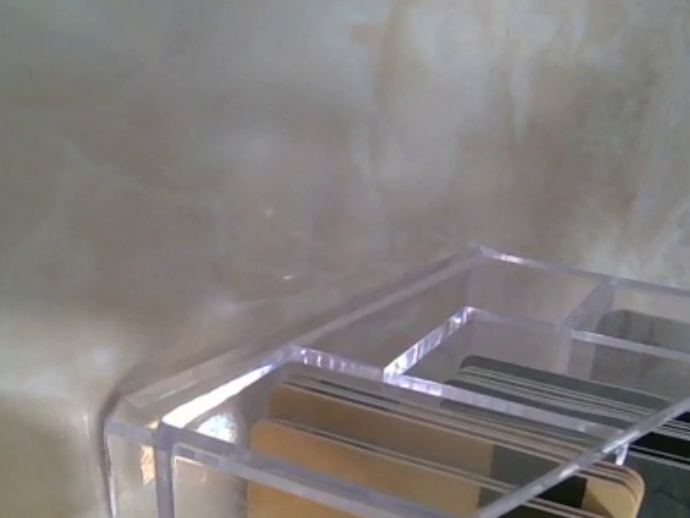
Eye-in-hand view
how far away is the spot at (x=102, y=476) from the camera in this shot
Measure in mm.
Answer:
95 mm
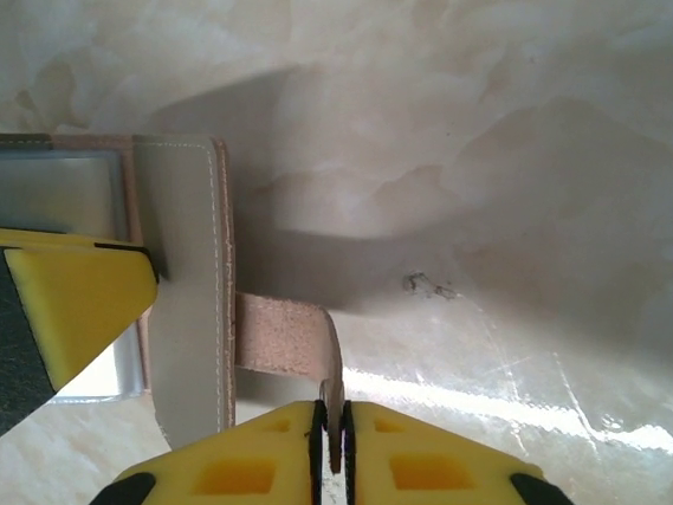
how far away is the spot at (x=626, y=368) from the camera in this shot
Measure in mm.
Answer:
105 mm
